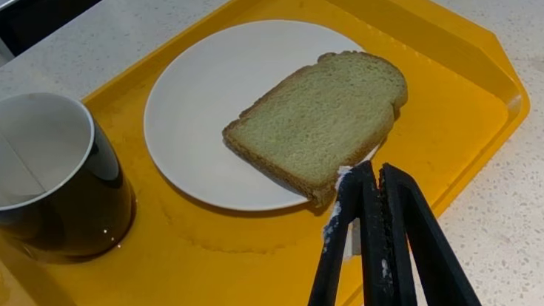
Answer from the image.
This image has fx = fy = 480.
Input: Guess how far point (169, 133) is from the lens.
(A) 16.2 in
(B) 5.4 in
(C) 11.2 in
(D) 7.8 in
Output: (A)
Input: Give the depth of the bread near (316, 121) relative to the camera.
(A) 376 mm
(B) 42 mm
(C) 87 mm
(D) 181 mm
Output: (A)
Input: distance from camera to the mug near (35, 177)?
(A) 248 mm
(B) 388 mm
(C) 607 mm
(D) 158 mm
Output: (B)
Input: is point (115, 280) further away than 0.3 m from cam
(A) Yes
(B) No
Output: (A)
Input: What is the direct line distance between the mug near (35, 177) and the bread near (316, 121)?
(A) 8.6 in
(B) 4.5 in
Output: (A)
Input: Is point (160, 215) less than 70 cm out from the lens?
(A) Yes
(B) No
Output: (A)
